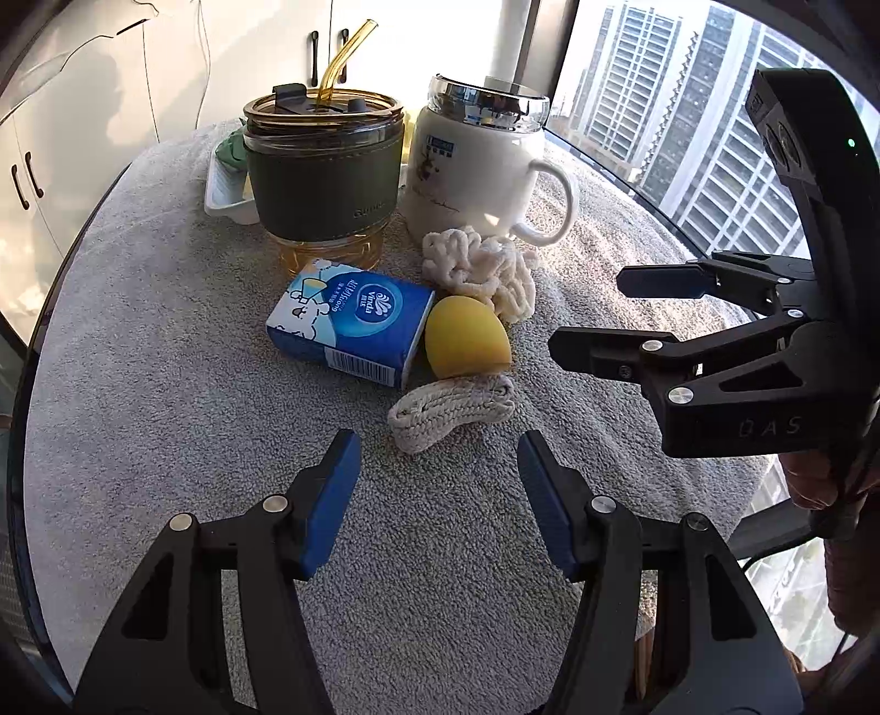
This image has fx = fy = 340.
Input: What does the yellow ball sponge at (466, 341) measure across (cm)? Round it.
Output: 4 centimetres
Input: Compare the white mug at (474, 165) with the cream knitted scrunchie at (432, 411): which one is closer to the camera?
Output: the cream knitted scrunchie
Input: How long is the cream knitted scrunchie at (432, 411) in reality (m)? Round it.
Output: 0.06 metres
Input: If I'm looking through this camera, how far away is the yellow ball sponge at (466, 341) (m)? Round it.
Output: 0.15 metres
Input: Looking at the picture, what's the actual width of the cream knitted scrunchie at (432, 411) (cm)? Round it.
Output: 2 centimetres
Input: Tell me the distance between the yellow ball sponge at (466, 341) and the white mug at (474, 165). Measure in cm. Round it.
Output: 11 centimetres
